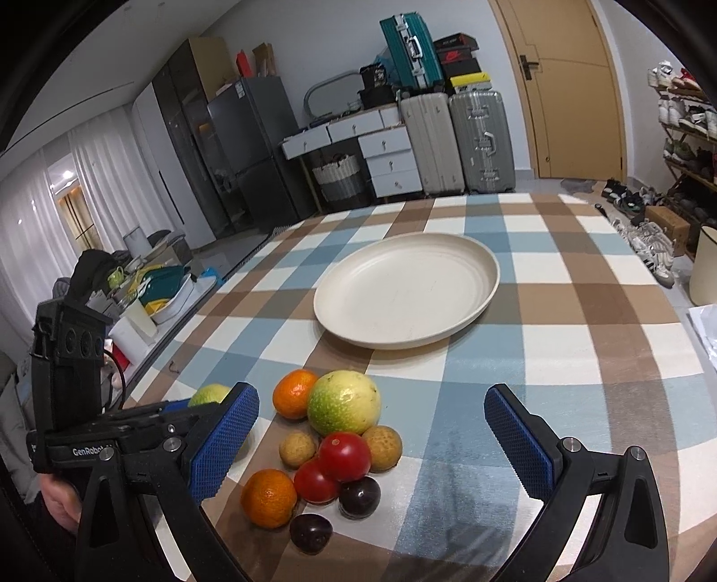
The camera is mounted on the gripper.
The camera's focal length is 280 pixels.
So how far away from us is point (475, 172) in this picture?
174.3 centimetres.
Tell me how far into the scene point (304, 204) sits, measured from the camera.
246.3 centimetres.
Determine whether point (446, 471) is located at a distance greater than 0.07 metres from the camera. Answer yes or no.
Yes.
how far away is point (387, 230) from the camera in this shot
51.8 centimetres.
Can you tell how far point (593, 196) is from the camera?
152.0 centimetres.
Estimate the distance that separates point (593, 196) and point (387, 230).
214.3 centimetres.
